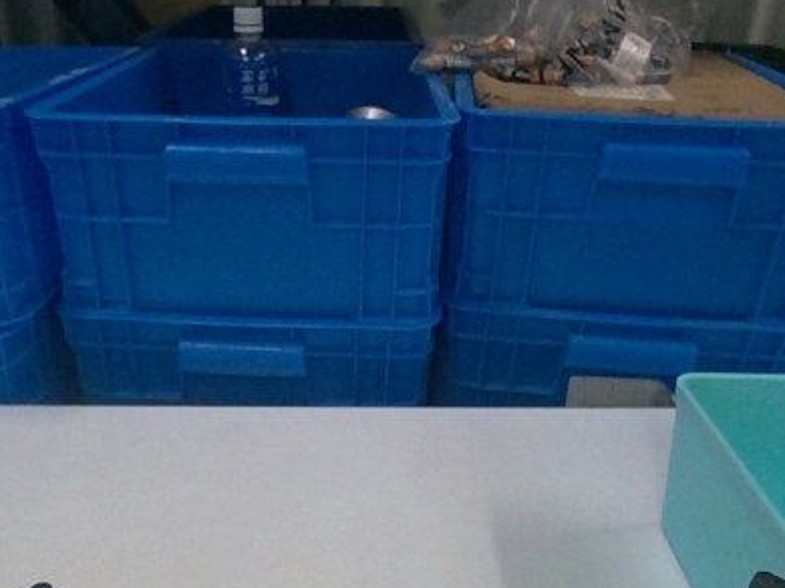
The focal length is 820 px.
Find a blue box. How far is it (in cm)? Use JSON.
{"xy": [196, 208], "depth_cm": 61.0}
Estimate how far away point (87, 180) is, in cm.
60.4
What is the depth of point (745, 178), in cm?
61.0
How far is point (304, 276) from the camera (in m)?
0.637
